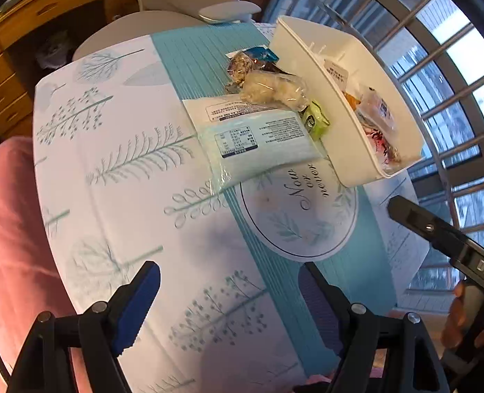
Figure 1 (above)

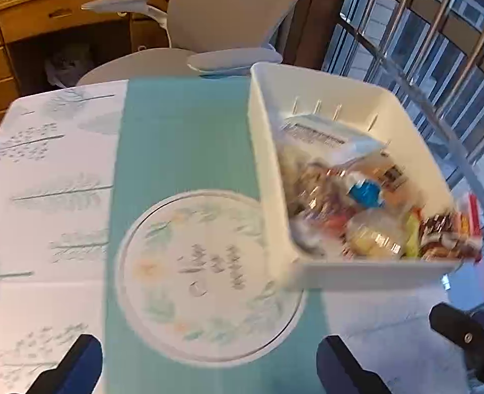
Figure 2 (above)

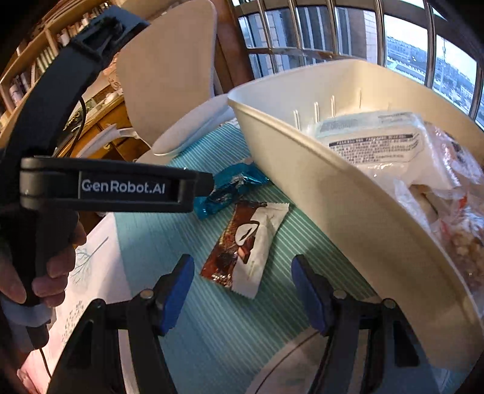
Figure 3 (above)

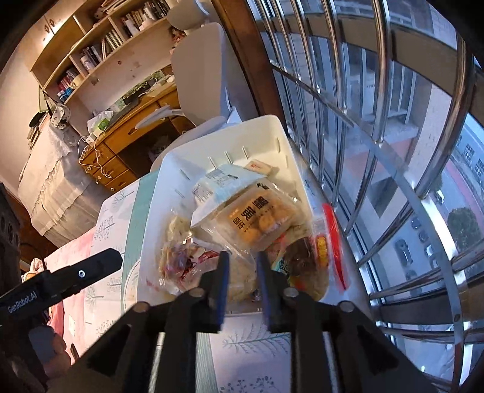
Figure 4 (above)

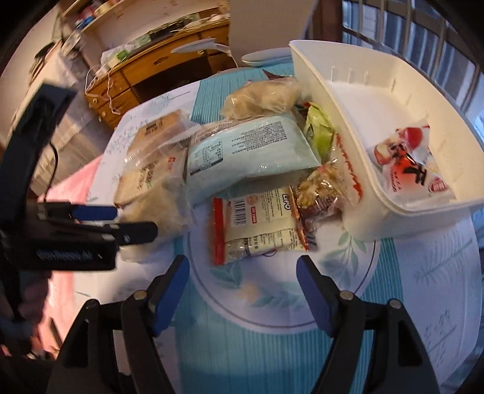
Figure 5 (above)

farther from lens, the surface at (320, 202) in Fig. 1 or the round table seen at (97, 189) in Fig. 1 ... the surface at (320, 202) in Fig. 1
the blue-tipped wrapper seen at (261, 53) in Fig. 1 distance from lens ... 30.6 cm
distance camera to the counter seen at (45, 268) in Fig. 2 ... 28.8 cm
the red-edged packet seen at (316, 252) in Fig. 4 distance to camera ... 16.3 cm
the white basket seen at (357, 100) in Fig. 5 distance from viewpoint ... 23.8 cm
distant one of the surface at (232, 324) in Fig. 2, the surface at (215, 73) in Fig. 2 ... the surface at (215, 73) in Fig. 2
